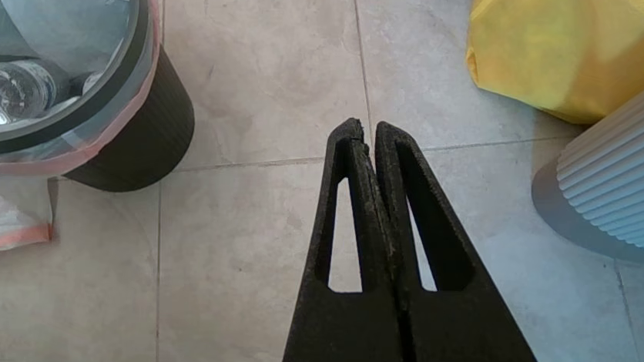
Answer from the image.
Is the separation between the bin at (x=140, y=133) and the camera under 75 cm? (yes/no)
yes
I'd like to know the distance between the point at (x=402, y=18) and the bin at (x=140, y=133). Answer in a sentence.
The direct distance between the point at (x=402, y=18) and the bin at (x=140, y=133) works out to 43.4 cm.
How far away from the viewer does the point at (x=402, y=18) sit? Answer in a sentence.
From the viewpoint of this photo, the point at (x=402, y=18) is 76.2 cm away.
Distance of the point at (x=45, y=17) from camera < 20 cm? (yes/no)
no
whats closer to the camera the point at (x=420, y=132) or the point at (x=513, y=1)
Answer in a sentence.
From the camera's viewpoint, the closer of the point at (x=420, y=132) and the point at (x=513, y=1) is the point at (x=513, y=1).
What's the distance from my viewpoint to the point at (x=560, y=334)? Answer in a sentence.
The estimated depth of the point at (x=560, y=334) from the camera is 63.9 cm.
